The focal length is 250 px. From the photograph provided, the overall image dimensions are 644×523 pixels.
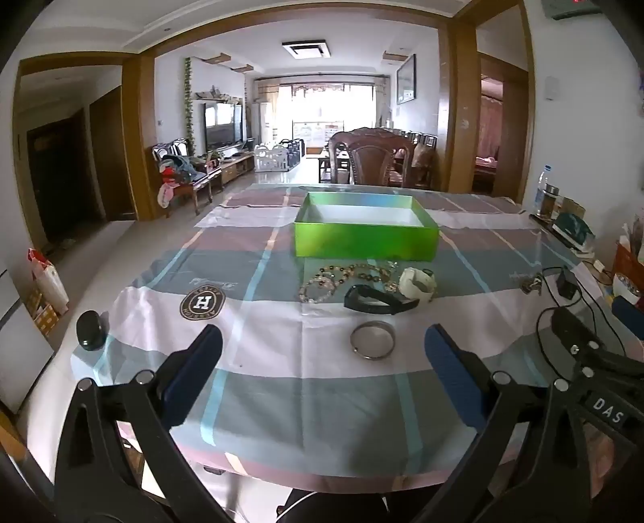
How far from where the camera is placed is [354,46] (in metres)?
3.137

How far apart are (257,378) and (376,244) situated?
0.311m

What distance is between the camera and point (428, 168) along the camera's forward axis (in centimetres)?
256.8

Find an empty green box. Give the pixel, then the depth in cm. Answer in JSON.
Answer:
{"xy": [364, 237], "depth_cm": 44.8}

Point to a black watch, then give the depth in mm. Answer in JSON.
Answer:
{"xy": [376, 301], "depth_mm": 368}

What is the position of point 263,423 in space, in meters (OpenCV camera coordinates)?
(-0.060, 0.170, 0.202)

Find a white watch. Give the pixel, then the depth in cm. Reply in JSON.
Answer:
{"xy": [418, 283], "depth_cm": 37.8}

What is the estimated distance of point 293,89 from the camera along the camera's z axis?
5.047 metres

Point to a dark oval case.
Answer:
(91, 330)

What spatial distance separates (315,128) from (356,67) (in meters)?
1.875

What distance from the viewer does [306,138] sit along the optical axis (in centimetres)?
560.1

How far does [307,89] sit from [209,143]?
9.413 feet

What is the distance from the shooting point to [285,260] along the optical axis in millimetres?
471

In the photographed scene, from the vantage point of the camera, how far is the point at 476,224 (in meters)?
0.638

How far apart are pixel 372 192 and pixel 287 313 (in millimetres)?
659

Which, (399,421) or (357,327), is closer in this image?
(399,421)

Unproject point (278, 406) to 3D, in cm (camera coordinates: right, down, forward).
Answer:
(-4.6, 15.8, 22.2)

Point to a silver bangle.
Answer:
(372, 339)

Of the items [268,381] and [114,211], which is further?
[114,211]

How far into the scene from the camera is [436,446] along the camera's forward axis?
0.171 meters

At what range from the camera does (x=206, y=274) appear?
1.388ft

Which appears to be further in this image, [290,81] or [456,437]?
[290,81]
